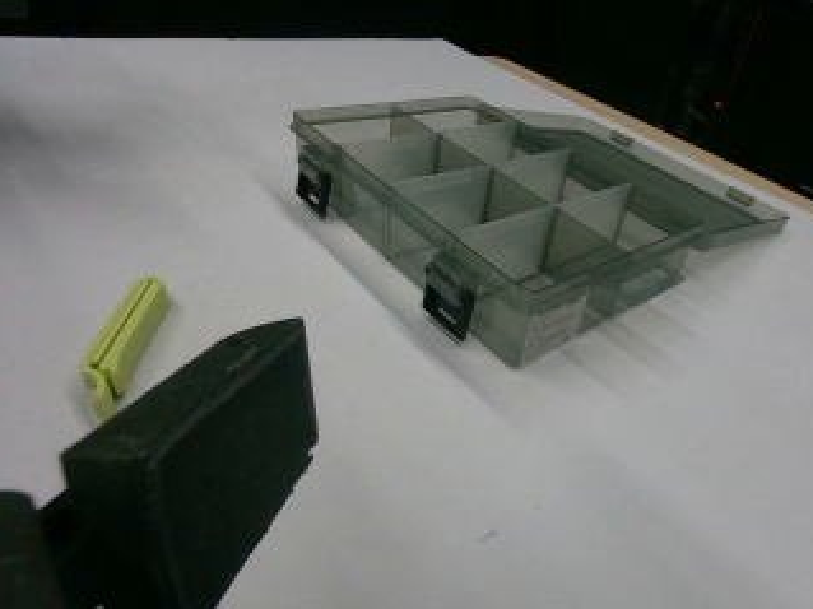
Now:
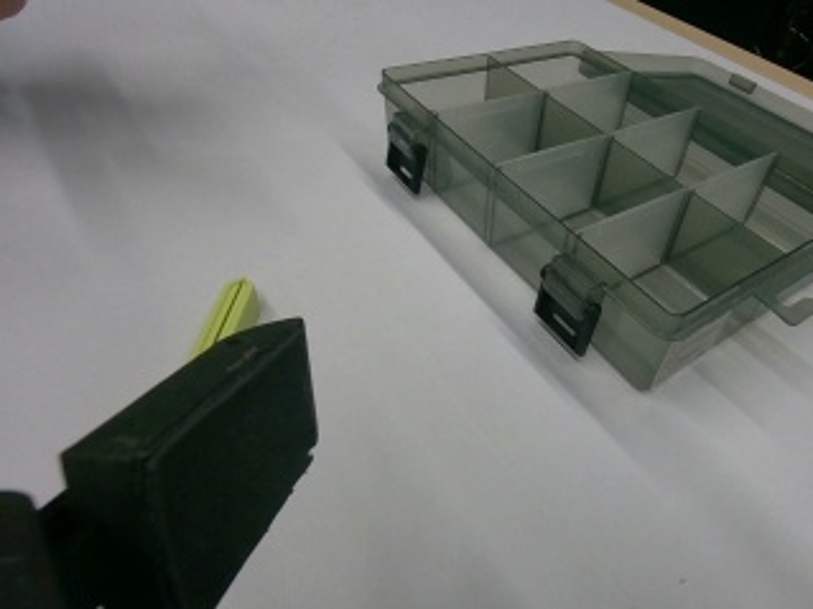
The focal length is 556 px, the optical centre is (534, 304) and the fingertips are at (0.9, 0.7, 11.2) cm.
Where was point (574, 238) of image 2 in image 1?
[453, 239]
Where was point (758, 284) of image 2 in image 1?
[606, 276]
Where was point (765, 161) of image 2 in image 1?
[623, 189]
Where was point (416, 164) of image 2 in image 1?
[322, 190]
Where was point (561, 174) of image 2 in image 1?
[452, 198]
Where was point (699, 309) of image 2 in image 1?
[552, 289]
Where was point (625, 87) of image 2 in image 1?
[512, 134]
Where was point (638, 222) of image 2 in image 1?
[512, 231]
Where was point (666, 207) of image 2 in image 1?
[536, 220]
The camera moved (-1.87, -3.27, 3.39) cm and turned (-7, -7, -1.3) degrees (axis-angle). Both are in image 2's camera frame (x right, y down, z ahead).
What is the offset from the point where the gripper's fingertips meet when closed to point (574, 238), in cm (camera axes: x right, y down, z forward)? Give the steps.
Match in image 1: (453, 239)
Lens distortion: small
Corrected for the turn = (453, 239) rotated by (7, 7, 1.3) degrees = (523, 169)
Shift in y = 169 − 238 = -69 px
Pixels from centre = 169 − 304 = -135 px
Depth = (focal length × move down − pixels from centre × move ahead) / shift = (556 × (-3.27) − (-135) × 3.39) / (-69) = (-1818.12 − (-457.65)) / (-69) = -1360.47 / (-69) = 19.7 cm
Right of the camera = (x − centre x) × depth / focal length = (574 − 534) × 19.7 / 556 = 1.4 cm
Down from the camera = (y − centre y) × depth / focal length = (238 − 304) × 19.7 / 556 = -2.3 cm
Offset = (right, down, depth) − fingertips = (1.4, -2.3, 19.7) − (0.9, 0.7, 11.2) = (0.5, -3.0, 8.5) cm
Between the fingers? no
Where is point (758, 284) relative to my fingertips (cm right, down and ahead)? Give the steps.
Match in image 1: (606, 276)
Lens distortion: small
Corrected for the turn = (606, 276) rotated by (7, 7, 1.3) degrees = (680, 208)
Shift in x = 680 − 758 = -78 px
Pixels from centre = 680 − 534 = 146 px
Depth = (focal length × move right − pixels from centre × move ahead) / shift = (556 × (-1.87) − 146 × 3.39) / (-78) = (-1039.72 − 494.94) / (-78) = -1534.66 / (-78) = 19.7 cm
Right of the camera = (x − centre x) × depth / focal length = (758 − 534) × 19.7 / 556 = 7.9 cm
Down from the camera = (y − centre y) × depth / focal length = (284 − 304) × 19.7 / 556 = -0.7 cm
Offset = (right, down, depth) − fingertips = (7.9, -0.7, 19.7) − (0.9, 0.7, 11.2) = (7.0, -1.4, 8.5) cm
Between the fingers? no
